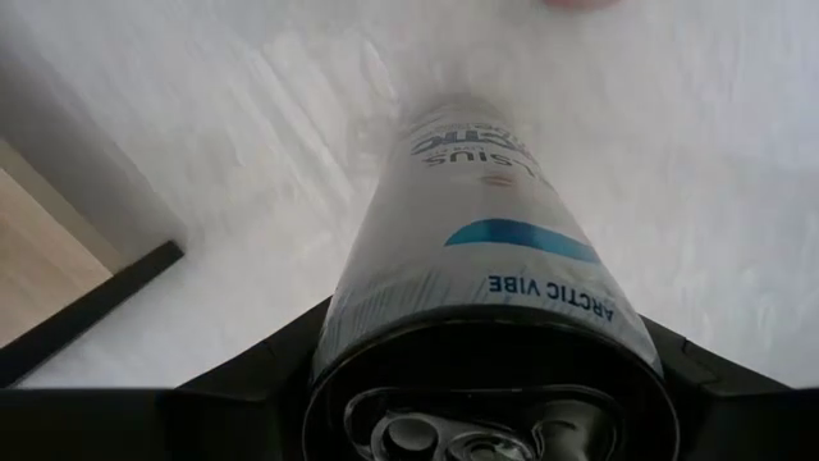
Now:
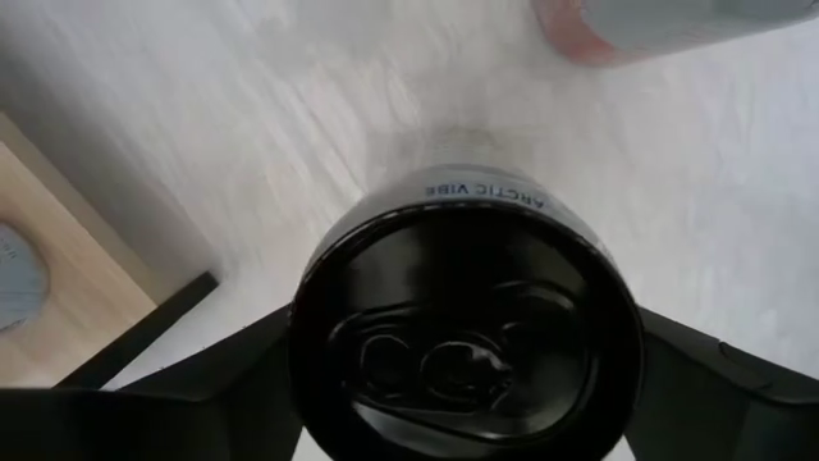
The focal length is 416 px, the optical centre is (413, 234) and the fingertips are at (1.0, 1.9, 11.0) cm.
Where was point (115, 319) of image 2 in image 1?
[65, 286]
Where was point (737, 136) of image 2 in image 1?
[723, 92]
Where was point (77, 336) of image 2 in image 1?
[19, 299]
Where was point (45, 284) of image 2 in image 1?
out of view
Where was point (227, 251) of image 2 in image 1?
[192, 221]
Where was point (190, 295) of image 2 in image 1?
[151, 264]
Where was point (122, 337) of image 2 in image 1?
[74, 304]
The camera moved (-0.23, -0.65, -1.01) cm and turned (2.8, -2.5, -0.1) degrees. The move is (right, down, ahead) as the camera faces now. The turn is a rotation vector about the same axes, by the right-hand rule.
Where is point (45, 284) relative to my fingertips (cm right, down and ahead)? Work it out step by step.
In image 1: out of view, so can't triangulate
Estimated depth ~ 18.9 cm
Right of the camera ~ -17.0 cm
Down from the camera ~ 2.3 cm
Offset = (right, down, depth) - fingertips = (-17.0, 2.3, 18.9) - (1.0, 1.9, 11.0) = (-18.0, 0.4, 7.9) cm
Would closing now pinch that exact spot? no
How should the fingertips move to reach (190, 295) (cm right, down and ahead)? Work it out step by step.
In image 1: (151, 264)
Lens distortion: small
Corrected for the turn = (151, 264) rotated by (-2.8, 2.5, 0.1) degrees = (174, 283)
Shift in x = 174 - 190 = -16 px
Pixels from centre = 174 - 413 = -239 px
Depth = (focal length * move right - pixels from centre * move ahead) / shift = (416 * (-0.23) - (-239) * (-1.01)) / (-16) = (-95.68 - 241.39) / (-16) = -337.07 / (-16) = 21.1 cm
Right of the camera = (x - centre x) * depth / focal length = (190 - 413) * 21.1 / 416 = -11.3 cm
Down from the camera = (y - centre y) * depth / focal length = (295 - 234) * 21.1 / 416 = 3.1 cm
Offset = (right, down, depth) - fingertips = (-11.3, 3.1, 21.1) - (1.0, 1.9, 11.0) = (-12.3, 1.2, 10.1) cm
Would closing now pinch that exact spot? no
